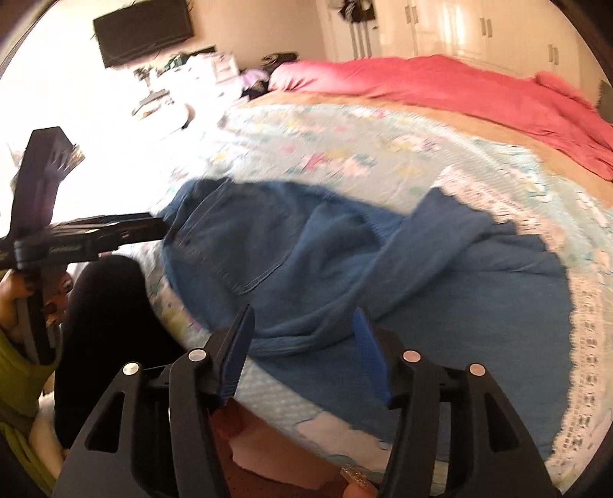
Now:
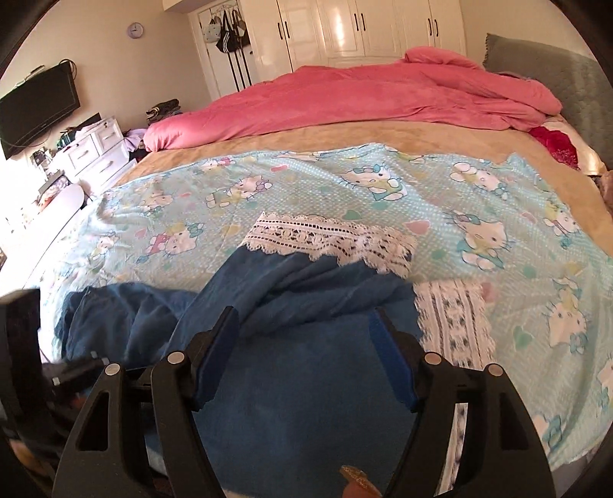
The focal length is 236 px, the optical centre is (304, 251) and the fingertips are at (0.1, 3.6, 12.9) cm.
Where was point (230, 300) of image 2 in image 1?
[454, 229]
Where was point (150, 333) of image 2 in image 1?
[335, 239]
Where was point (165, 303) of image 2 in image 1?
[359, 214]
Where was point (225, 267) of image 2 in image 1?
[431, 200]
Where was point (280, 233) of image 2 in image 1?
[466, 190]
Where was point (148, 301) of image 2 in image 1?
[327, 207]
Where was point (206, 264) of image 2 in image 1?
[389, 192]
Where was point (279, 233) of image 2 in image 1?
[465, 190]
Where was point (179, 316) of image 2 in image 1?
[385, 228]
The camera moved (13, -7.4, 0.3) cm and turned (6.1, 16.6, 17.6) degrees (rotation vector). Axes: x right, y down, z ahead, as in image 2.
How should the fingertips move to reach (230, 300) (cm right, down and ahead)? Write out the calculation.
In image 1: (454, 229)
Lens distortion: too large to triangulate
Estimated depth ~ 21.1 cm
Right of the camera ~ -6.9 cm
Down from the camera ~ 4.6 cm
From the fingertips = (right, down, depth) - fingertips = (-6.9, 4.6, 21.1) - (0.1, 3.6, 12.9) = (-7.0, 1.0, 8.2) cm
Would closing now pinch that exact spot? no
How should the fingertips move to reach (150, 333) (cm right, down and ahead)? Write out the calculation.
In image 1: (335, 239)
Lens distortion: too large to triangulate
Estimated depth ~ 20.2 cm
Right of the camera ~ -16.5 cm
Down from the camera ~ 8.7 cm
From the fingertips = (right, down, depth) - fingertips = (-16.5, 8.7, 20.2) - (0.1, 3.6, 12.9) = (-16.6, 5.1, 7.3) cm
Would closing now pinch that exact spot? no
